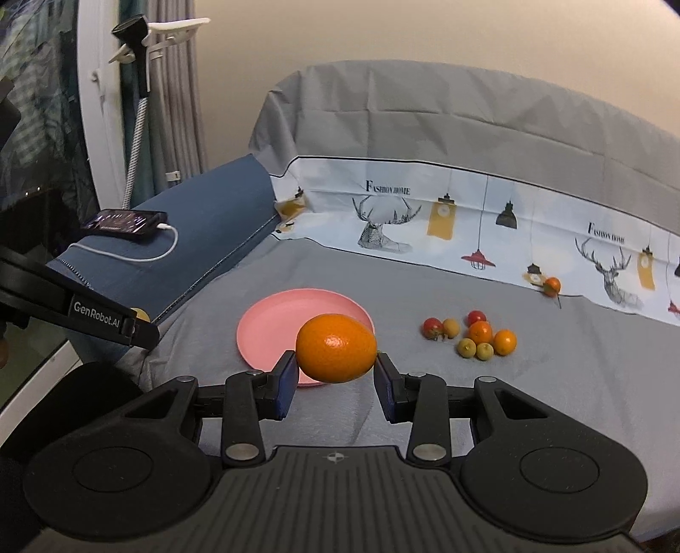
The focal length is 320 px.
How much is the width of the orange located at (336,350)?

3.6 cm.

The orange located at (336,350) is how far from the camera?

13.0 cm.

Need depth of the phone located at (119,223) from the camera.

41.6 cm.

